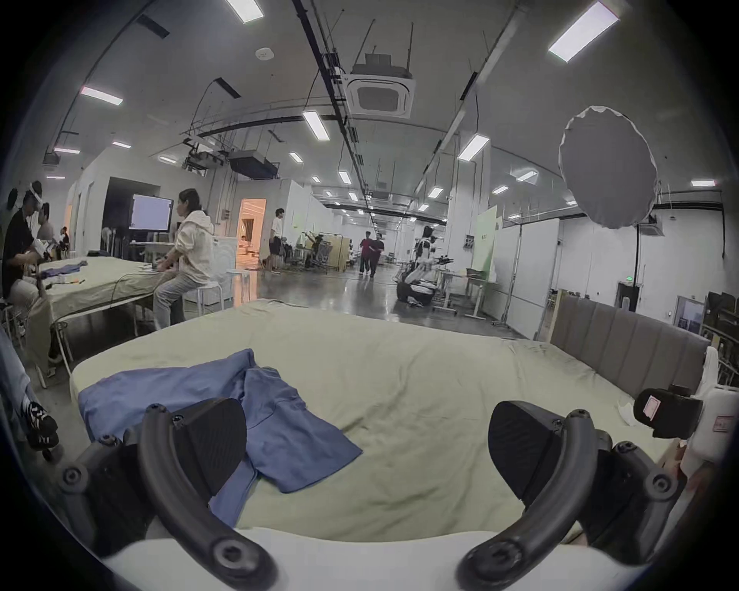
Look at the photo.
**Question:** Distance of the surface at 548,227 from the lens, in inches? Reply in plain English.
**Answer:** It's 89.3 in away.

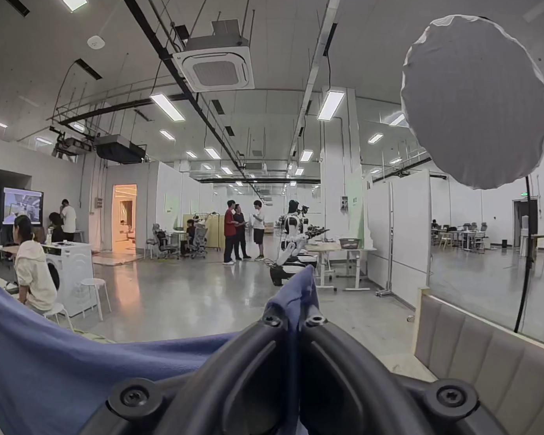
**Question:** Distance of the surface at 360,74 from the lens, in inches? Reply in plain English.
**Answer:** It's 196.0 in away.

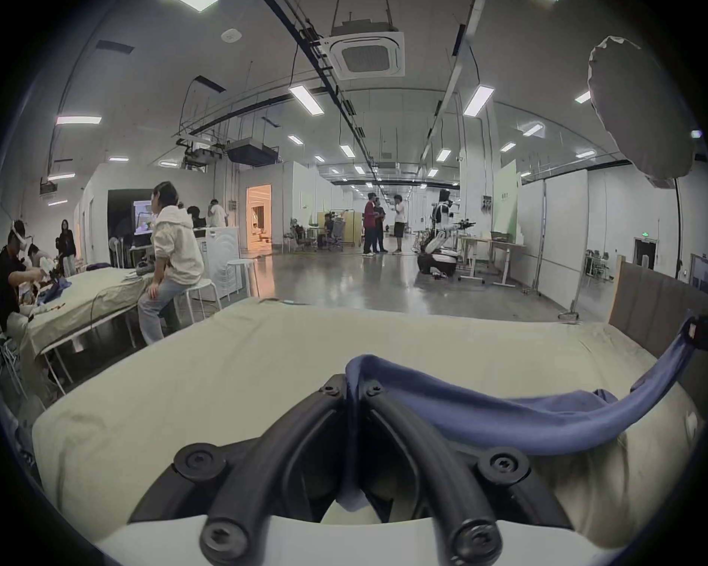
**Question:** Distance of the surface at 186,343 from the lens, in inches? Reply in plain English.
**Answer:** It's 20.7 in away.

